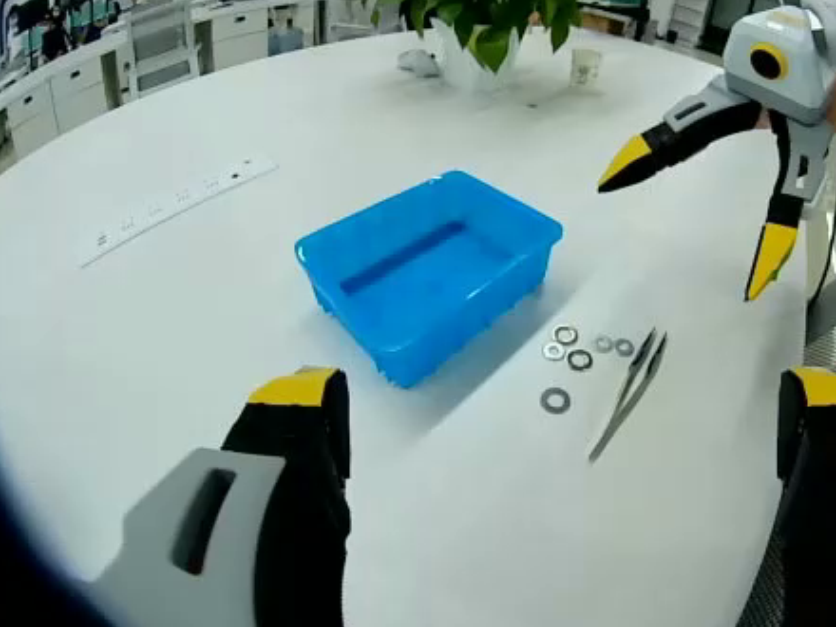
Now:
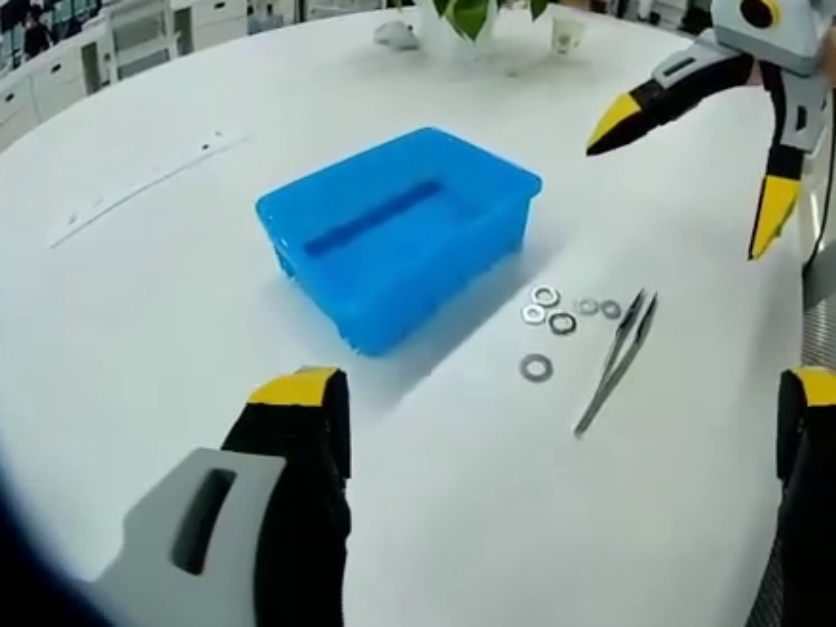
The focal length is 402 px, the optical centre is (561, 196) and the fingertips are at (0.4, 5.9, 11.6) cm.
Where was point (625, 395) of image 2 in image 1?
[636, 425]
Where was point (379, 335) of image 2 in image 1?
[412, 370]
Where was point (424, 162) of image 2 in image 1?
[450, 204]
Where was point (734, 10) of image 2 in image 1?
[745, 60]
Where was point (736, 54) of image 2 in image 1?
[745, 100]
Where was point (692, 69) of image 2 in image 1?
[702, 114]
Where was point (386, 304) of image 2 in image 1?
[419, 342]
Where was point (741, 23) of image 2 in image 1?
[751, 73]
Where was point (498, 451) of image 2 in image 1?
[520, 474]
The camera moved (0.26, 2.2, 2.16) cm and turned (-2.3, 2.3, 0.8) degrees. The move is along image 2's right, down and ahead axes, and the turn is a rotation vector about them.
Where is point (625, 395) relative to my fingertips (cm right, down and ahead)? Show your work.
Match in image 1: (636, 425)
Lens distortion: too large to triangulate
Estimated depth ≈ 20.8 cm
Right of the camera ≈ 3.7 cm
Down from the camera ≈ 11.4 cm
Offset = (right, down, depth) - fingertips = (3.7, 11.4, 20.8) - (0.4, 5.9, 11.6) = (3.3, 5.5, 9.2) cm
Between the fingers? no
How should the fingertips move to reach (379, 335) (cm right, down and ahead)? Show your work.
Match in image 1: (412, 370)
Lens distortion: too large to triangulate
Estimated depth ≈ 19.3 cm
Right of the camera ≈ -9.9 cm
Down from the camera ≈ 7.5 cm
Offset = (right, down, depth) - fingertips = (-9.9, 7.5, 19.3) - (0.4, 5.9, 11.6) = (-10.3, 1.6, 7.7) cm
Between the fingers? no
